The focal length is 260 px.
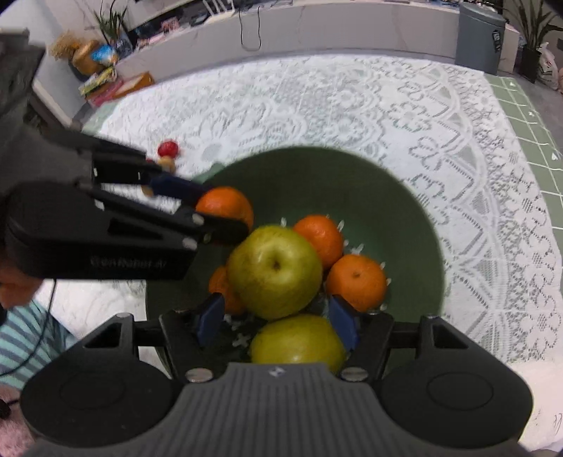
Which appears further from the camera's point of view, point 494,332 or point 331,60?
point 331,60

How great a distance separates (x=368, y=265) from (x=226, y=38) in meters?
1.691

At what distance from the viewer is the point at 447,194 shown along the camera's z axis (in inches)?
9.20

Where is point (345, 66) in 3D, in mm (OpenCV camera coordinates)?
(121, -301, 385)

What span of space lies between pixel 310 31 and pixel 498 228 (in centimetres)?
148.4

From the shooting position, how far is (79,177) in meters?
0.101

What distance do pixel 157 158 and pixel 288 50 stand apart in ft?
4.475

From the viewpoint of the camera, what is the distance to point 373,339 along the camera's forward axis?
0.079 meters

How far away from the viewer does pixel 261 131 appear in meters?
0.345

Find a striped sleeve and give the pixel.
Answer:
(21, 338)

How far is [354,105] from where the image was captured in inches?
12.90

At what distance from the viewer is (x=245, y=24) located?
3.809 feet

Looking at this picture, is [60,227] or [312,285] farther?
[312,285]

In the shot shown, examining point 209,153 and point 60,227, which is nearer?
point 60,227

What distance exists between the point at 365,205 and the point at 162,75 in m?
2.059

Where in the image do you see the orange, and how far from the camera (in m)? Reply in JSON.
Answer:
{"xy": [229, 207], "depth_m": 0.178}

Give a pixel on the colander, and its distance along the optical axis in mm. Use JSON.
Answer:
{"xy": [405, 211], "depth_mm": 164}

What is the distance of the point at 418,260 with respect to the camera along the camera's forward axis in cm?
15.5

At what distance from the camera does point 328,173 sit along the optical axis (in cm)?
20.2

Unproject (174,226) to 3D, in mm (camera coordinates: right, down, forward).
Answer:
(-50, -5, 121)
